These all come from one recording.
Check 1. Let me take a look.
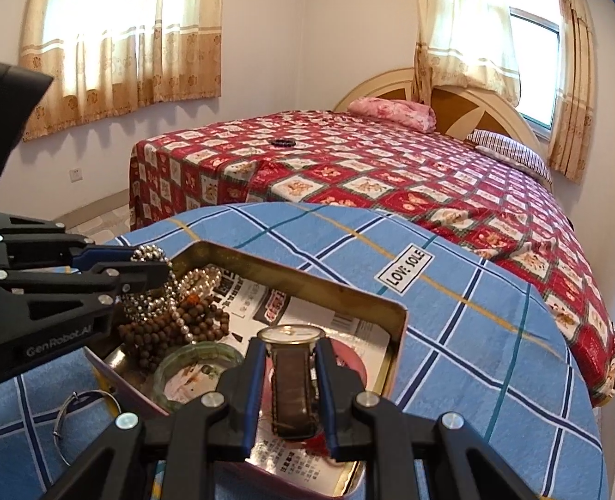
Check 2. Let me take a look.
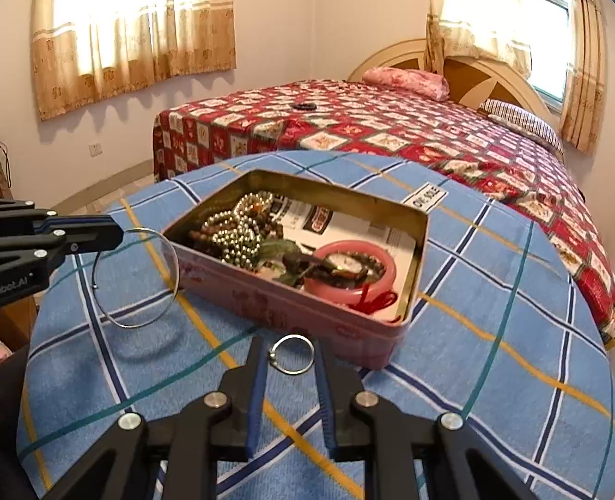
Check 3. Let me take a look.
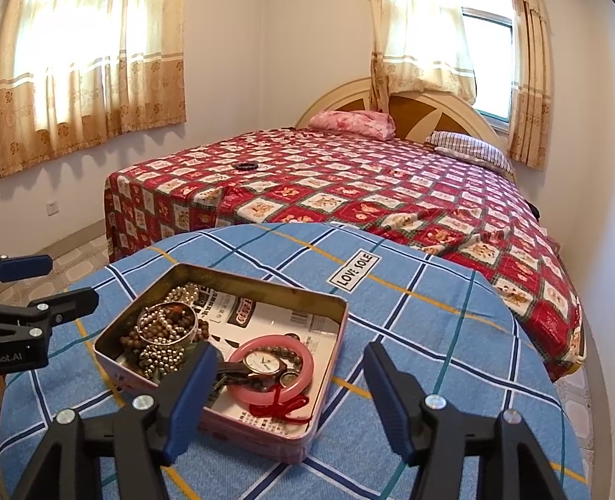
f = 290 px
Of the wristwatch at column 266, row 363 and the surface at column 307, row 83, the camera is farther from the surface at column 307, row 83.
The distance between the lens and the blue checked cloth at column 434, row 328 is twenty-eight centimetres.
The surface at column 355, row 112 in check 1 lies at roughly one hundred eighty-seven centimetres from the camera.
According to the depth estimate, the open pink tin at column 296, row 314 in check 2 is eighteen centimetres from the camera.
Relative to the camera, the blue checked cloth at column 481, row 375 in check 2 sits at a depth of sixteen centimetres.
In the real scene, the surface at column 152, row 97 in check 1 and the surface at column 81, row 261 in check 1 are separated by one hundred ninety-two centimetres, point to point.
